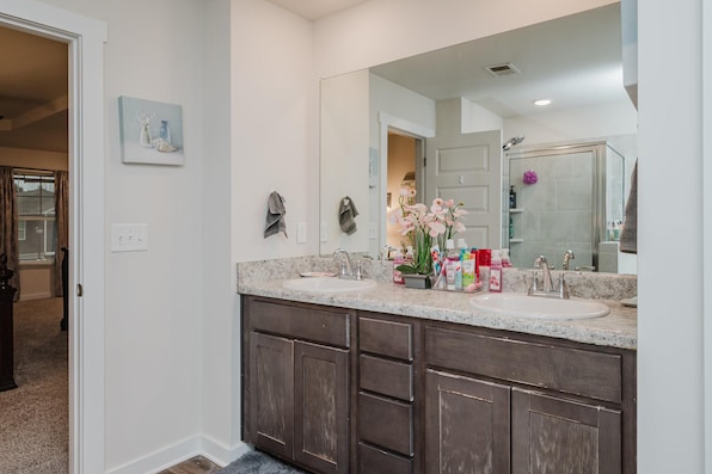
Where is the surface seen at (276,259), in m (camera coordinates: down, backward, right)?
(0.12, -2.53, -0.44)

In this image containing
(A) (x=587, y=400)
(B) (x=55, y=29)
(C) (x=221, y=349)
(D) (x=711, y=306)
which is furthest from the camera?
(C) (x=221, y=349)

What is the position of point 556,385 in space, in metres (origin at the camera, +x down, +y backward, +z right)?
(0.46, -1.43, 0.62)

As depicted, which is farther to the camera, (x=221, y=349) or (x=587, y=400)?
(x=221, y=349)

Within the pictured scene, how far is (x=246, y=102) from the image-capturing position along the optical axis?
2.37 m

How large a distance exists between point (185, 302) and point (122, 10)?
1.43 m

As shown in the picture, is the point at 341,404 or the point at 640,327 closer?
the point at 640,327

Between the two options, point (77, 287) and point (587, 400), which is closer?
point (587, 400)

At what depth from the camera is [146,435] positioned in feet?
7.31

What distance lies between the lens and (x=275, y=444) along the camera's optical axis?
222 cm

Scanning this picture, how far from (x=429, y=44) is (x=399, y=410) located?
170 centimetres

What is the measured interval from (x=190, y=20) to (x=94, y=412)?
1.95 m

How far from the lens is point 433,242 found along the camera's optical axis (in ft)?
7.57

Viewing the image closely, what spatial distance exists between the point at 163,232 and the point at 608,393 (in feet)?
6.54

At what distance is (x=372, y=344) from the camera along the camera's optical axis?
1867 mm

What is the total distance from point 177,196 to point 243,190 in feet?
1.10

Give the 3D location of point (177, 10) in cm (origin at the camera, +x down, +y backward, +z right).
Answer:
(-115, -233, -90)

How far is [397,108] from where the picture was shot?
2.49 meters

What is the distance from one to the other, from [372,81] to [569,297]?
1.49 meters

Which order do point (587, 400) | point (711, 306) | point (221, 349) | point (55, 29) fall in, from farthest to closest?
1. point (221, 349)
2. point (55, 29)
3. point (587, 400)
4. point (711, 306)

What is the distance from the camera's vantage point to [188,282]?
2.40 meters

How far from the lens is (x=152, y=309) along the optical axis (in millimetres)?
2255

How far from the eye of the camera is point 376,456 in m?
1.86
